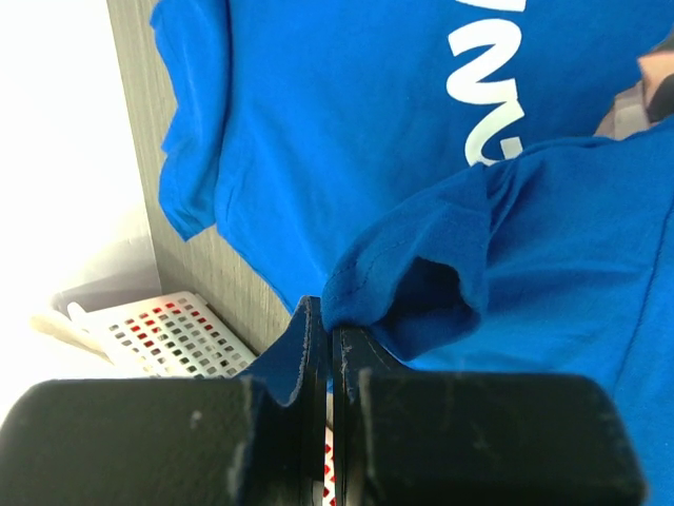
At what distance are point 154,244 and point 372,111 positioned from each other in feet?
1.159

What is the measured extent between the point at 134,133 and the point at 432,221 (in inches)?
13.04

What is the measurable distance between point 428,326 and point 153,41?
0.272 metres

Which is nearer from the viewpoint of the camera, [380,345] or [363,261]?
[380,345]

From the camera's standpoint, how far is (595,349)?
16.5cm

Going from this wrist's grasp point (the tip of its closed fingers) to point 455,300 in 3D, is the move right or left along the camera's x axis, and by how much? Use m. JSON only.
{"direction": "right", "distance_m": 0.045}

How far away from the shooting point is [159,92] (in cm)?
30.6

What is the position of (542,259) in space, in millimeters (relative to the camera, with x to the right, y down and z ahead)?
(77, 2, 155)

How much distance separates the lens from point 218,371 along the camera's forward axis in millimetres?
361

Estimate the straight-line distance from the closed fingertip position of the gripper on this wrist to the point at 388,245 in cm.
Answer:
3.3

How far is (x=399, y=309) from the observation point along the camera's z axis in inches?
5.78

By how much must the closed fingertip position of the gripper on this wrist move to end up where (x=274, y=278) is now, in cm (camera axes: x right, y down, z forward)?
(-4.4, -0.1, 16.0)

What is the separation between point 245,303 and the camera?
369 mm

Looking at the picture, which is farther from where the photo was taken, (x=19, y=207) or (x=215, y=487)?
(x=19, y=207)

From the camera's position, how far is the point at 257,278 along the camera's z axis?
33.4cm

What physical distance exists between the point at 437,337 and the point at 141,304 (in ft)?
1.091

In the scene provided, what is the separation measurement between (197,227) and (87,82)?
14.3cm

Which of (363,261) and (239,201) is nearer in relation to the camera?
(363,261)

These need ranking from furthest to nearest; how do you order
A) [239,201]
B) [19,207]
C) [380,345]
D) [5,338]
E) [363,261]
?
[5,338] → [19,207] → [239,201] → [363,261] → [380,345]

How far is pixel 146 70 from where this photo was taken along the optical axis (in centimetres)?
30.4

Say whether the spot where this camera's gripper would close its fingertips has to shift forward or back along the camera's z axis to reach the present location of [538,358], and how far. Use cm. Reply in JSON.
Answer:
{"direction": "forward", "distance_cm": 2.8}

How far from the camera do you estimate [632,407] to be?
16.9 cm

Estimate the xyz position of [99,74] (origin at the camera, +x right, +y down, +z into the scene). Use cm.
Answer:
(-18.9, -14.3, 32.4)

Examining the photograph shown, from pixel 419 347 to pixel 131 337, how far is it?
299 millimetres

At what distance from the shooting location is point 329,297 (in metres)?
0.134

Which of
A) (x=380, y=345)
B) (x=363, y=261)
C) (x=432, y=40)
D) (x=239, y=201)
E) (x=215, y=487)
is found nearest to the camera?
(x=215, y=487)

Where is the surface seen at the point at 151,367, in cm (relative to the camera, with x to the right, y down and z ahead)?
(-15.5, 9.3, 34.1)
